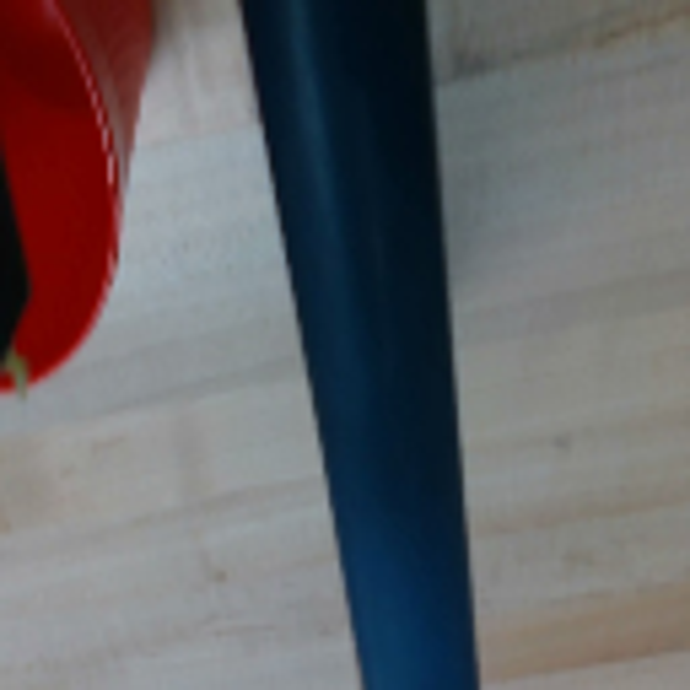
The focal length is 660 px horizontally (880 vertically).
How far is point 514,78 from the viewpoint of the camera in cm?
20.4

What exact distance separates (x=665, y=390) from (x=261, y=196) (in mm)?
157

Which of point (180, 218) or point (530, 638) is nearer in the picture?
point (180, 218)

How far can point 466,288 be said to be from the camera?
231 mm

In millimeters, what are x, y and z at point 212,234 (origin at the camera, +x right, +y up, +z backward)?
(-44, 27, -221)

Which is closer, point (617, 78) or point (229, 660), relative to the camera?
point (617, 78)

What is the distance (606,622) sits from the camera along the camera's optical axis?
298mm

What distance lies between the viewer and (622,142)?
212 millimetres

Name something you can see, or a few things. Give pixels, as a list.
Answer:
- red cup (67, 175)

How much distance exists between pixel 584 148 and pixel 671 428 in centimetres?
9.6

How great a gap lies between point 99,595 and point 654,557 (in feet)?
0.772

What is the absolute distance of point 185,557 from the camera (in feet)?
0.914

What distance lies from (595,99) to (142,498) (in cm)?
19.7

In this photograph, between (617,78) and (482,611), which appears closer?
(617,78)

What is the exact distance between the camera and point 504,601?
0.958 feet

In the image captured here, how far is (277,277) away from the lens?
228 millimetres

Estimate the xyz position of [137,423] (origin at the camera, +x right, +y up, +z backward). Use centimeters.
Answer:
(-7.8, -2.3, -25.1)

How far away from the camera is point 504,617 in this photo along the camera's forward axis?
0.970 feet
